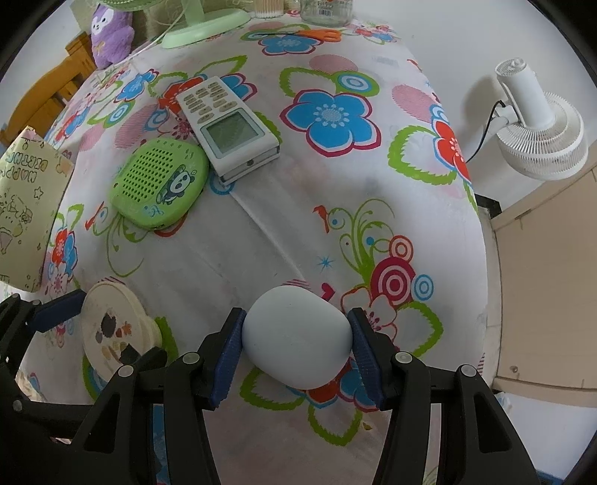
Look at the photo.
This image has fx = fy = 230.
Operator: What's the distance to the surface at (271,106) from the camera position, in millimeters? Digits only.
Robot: 164
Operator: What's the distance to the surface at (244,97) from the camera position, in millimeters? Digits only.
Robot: 168
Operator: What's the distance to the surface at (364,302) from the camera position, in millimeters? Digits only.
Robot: 125
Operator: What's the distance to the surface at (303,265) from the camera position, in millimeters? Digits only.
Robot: 131
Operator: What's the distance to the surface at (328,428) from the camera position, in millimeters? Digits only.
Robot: 106
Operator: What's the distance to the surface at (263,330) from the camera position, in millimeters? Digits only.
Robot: 104
